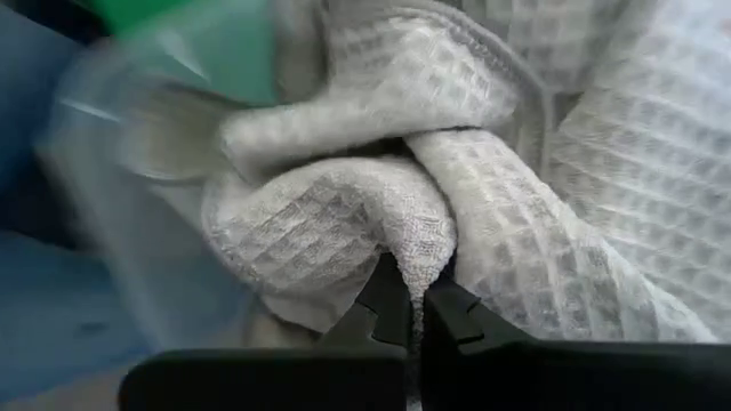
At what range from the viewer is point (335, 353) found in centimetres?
3.6

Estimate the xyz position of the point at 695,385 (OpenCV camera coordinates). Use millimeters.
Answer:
(32, 17, 36)

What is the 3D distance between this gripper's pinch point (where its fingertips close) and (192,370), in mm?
79

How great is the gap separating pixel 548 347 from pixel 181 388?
0.119 ft

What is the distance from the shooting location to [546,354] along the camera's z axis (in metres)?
0.036

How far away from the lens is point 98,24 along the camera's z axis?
0.274 meters

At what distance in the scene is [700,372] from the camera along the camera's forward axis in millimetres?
35

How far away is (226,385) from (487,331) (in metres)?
0.044

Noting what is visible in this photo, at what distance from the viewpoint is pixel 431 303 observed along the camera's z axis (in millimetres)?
76

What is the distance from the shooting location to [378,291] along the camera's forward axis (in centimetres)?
7.9

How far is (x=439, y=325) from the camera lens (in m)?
0.069

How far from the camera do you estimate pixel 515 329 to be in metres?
0.064

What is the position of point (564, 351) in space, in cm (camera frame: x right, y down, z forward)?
(1.9, 1.4, 3.6)

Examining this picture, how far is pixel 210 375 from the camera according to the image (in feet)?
0.117

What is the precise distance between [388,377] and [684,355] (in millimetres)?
28

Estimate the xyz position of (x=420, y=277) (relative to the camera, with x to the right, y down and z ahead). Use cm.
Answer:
(1.2, 1.6, 8.5)

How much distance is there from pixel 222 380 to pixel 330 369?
0.035 feet
